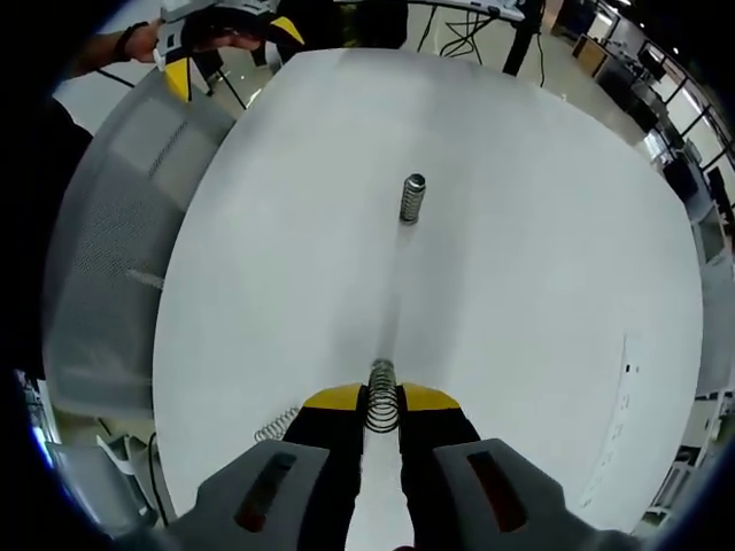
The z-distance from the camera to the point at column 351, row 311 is 19.4 cm.
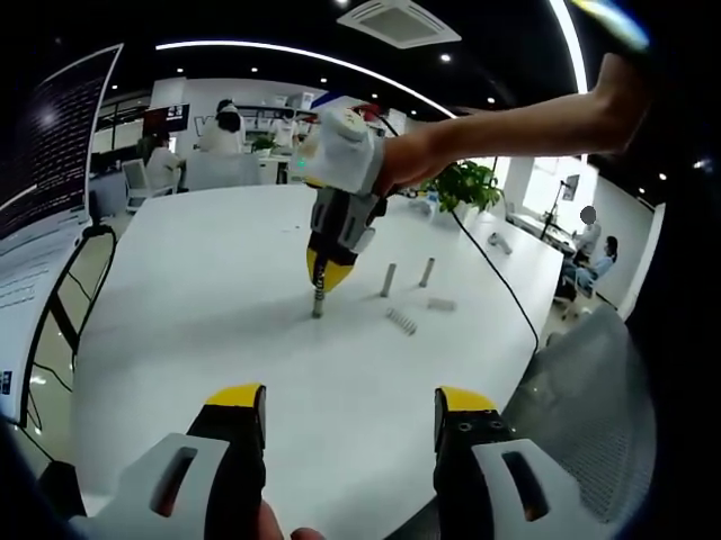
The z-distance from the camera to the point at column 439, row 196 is 85.9 cm.
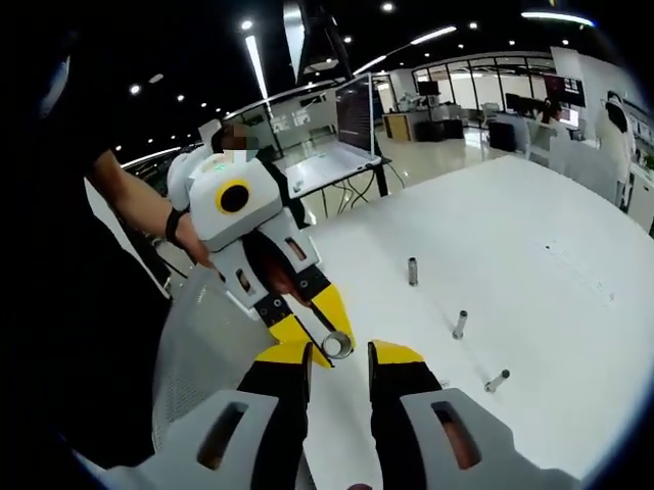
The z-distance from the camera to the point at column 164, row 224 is 22.3 cm.
